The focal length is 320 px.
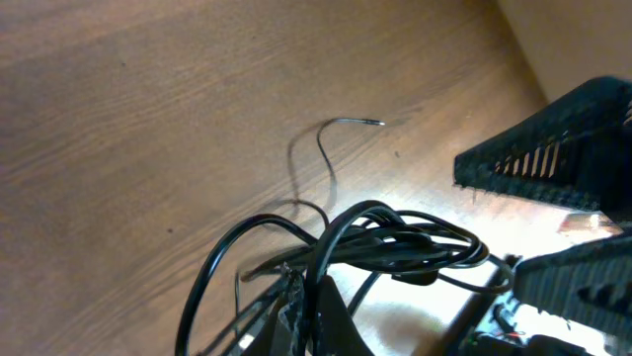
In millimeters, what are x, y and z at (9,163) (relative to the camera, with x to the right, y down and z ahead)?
(-288, -14, 297)

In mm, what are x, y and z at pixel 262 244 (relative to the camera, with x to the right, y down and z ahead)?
(-67, 80, 390)

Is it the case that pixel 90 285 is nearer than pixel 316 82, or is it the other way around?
pixel 90 285

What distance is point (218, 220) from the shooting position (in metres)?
0.372

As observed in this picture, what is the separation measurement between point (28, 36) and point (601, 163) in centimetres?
47.9

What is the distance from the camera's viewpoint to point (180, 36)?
38.7 centimetres

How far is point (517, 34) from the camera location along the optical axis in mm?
722

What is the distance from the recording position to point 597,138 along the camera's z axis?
151 mm

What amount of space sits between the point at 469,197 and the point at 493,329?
0.215 meters

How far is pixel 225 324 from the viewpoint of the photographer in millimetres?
357

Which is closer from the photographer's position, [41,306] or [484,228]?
[41,306]

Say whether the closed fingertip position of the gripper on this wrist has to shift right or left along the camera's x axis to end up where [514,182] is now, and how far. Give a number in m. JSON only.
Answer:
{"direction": "right", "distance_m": 0.102}

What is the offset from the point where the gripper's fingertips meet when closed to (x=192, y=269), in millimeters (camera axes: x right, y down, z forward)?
(-137, 66, 256)

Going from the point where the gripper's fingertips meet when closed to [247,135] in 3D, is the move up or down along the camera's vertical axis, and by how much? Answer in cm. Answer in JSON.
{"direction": "up", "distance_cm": 8.8}

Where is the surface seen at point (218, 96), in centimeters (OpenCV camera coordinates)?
(-12.2, -10.2, 39.6)

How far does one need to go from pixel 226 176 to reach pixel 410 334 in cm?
34.6

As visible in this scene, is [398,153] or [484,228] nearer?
[398,153]

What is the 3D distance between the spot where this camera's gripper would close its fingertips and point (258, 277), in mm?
307

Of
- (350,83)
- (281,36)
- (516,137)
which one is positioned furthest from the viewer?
(350,83)

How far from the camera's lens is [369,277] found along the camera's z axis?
45.0cm

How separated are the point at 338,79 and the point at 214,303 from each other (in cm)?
34.5

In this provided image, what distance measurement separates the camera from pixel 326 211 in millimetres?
436

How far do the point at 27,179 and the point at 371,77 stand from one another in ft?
1.472

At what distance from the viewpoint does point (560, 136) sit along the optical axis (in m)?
0.152

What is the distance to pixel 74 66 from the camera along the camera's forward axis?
33.2cm

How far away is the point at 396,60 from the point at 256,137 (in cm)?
29.1

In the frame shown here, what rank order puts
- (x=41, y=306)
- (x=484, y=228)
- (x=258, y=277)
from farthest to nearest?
(x=484, y=228), (x=258, y=277), (x=41, y=306)
